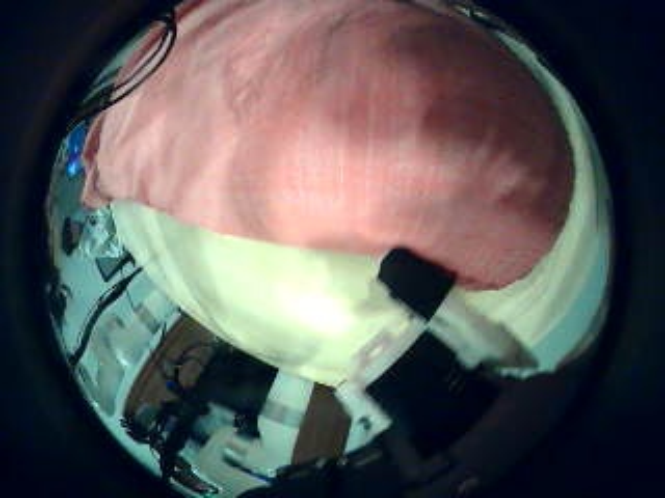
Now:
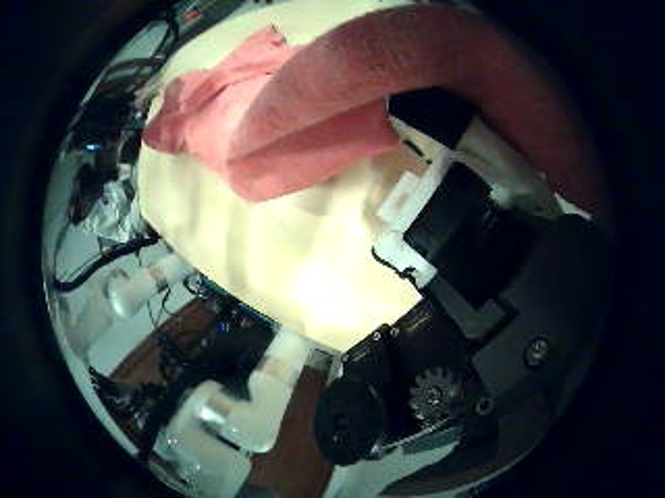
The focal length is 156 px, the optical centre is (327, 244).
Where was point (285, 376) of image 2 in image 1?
[290, 419]
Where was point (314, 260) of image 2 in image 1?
[304, 348]
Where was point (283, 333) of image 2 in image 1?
[282, 376]
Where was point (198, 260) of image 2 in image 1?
[179, 303]
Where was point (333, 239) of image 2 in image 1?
[328, 340]
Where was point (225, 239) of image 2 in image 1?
[193, 299]
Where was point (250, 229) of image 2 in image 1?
[212, 301]
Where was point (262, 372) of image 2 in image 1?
[268, 419]
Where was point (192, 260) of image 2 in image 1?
[174, 301]
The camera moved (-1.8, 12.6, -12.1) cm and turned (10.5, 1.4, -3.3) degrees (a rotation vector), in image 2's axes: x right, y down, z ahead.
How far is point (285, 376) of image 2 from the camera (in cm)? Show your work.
In image 1: (290, 419)
Lens distortion: too large to triangulate
Depth by eye ~ 24.8 cm
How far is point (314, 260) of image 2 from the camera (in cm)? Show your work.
In image 1: (304, 348)
Lens distortion: too large to triangulate
Depth by eye ~ 26.1 cm
